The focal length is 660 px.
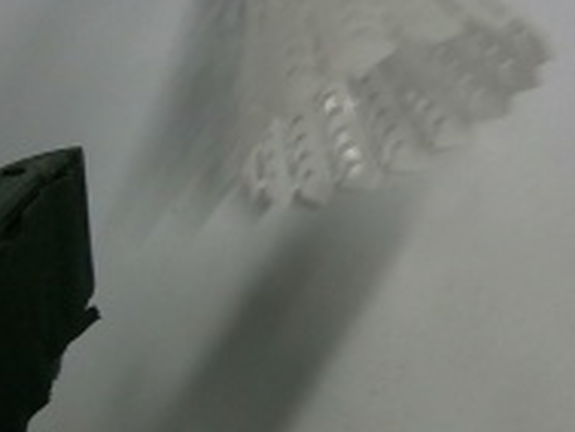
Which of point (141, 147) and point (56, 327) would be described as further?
point (141, 147)

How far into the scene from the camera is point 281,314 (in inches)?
6.05

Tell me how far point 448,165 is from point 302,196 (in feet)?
0.121

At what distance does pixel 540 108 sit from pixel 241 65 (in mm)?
75

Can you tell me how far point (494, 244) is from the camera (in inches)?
6.32

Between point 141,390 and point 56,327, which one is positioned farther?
point 141,390

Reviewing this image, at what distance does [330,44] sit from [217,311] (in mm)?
69

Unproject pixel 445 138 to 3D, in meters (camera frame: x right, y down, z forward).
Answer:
(0.039, -0.019, 0.160)

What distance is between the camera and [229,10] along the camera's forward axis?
0.156m

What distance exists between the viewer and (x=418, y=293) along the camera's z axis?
158 mm

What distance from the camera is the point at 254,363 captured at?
0.153m

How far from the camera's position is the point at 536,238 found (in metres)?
0.162

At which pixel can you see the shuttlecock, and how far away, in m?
(357, 41), 0.111 m

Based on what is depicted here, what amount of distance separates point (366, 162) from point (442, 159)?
1.9cm

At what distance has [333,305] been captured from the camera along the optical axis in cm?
15.5

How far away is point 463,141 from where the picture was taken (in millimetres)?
161

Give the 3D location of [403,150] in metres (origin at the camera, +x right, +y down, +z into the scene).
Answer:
(0.028, -0.016, 0.159)
